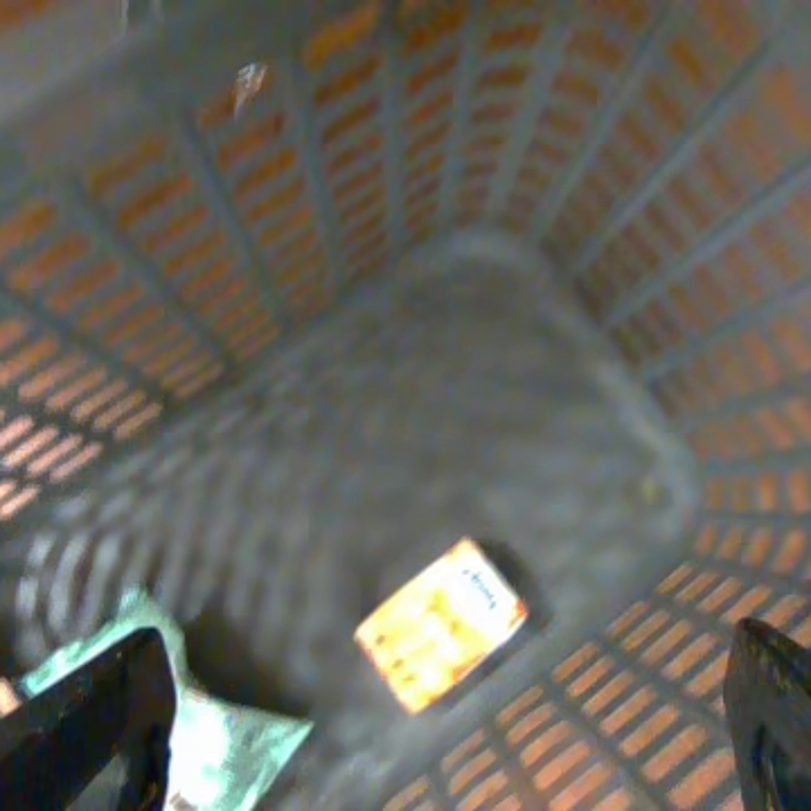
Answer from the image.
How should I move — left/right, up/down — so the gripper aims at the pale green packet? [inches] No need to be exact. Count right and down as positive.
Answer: -4, +9
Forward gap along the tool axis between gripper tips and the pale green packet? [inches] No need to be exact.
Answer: 7
